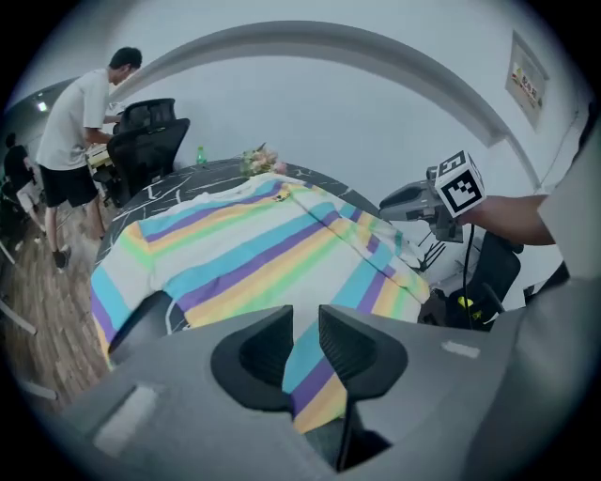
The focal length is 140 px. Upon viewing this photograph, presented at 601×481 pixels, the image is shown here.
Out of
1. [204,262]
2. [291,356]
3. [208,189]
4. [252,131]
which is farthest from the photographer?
[252,131]

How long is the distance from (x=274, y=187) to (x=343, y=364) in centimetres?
40.1

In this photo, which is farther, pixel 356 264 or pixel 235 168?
pixel 235 168

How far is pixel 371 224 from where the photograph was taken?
35.8cm

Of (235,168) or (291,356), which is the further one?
(235,168)

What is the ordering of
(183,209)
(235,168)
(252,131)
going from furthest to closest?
(252,131) > (235,168) > (183,209)

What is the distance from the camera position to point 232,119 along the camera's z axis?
0.774 metres

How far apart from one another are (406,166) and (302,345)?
3.342ft

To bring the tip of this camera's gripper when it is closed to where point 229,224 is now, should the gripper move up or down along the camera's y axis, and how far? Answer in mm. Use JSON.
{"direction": "up", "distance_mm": 75}

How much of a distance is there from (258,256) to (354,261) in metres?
0.178

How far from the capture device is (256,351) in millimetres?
65

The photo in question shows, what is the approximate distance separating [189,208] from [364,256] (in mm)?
391

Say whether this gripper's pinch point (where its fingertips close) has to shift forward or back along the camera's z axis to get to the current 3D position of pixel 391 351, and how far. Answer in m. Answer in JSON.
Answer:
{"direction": "back", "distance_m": 0.065}

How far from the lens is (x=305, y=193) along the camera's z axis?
358 millimetres

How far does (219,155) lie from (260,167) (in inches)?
35.22

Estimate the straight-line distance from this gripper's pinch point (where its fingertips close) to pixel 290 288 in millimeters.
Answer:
94

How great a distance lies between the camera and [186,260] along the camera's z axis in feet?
0.584

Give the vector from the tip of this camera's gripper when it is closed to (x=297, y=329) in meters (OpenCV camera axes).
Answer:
(-0.016, 0.062, 0.048)

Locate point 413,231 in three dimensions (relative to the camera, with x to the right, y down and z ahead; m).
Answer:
(0.852, -0.036, 0.937)

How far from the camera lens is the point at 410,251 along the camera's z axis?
0.313 m

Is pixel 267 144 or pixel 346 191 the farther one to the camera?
pixel 267 144

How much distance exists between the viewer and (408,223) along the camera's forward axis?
91.2 cm

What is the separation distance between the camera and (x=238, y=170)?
0.466 meters

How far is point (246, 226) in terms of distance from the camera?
10.47 inches

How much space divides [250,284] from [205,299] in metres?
0.063

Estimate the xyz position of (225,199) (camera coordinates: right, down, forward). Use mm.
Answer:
(-187, -89, 313)

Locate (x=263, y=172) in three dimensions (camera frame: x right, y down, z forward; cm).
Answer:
(-12.8, -20.5, 42.3)
